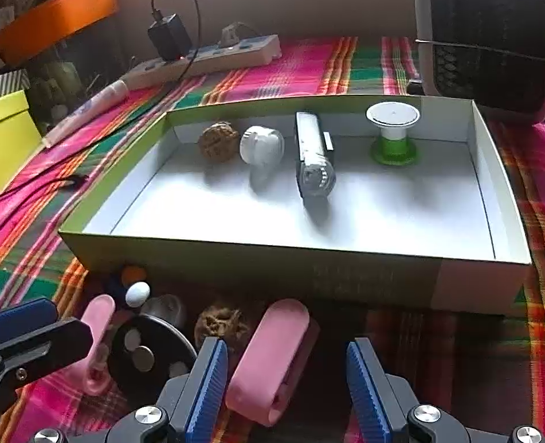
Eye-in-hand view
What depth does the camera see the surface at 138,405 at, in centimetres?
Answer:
12.2 cm
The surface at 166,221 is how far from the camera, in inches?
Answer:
8.9 in
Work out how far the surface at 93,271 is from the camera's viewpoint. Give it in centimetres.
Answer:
20.4 cm
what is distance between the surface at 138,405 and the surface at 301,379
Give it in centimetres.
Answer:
6.8 cm
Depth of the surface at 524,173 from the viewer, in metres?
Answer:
0.191 m
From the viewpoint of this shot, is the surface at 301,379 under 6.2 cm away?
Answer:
nope
